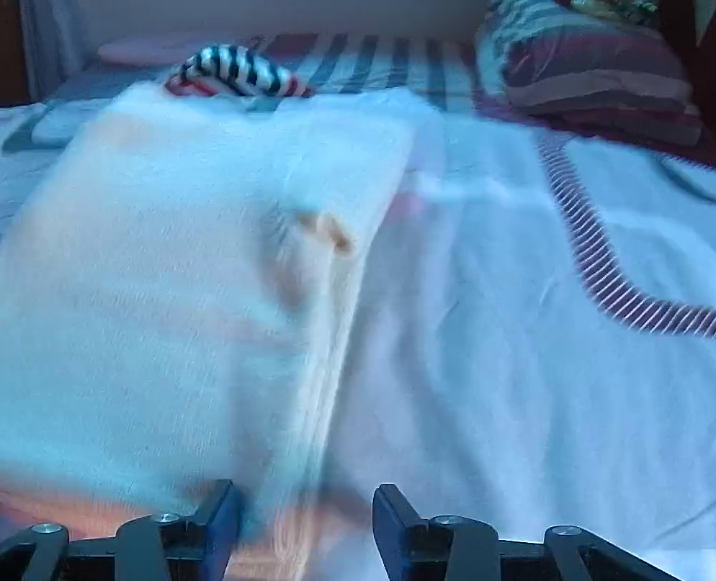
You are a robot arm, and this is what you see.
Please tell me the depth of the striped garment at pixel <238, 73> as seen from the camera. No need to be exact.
About 869 mm from the camera.
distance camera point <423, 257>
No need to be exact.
It's 254 mm away.
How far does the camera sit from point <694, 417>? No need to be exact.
Depth: 185 mm.
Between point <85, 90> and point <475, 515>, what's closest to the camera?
Point <475, 515> is closer to the camera.
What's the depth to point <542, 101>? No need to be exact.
Point <542, 101> sits about 1152 mm away.
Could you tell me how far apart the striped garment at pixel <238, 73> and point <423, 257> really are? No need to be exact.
Just about 754 mm.
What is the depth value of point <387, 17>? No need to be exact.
Looks like 1702 mm.
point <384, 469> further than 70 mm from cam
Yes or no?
Yes.
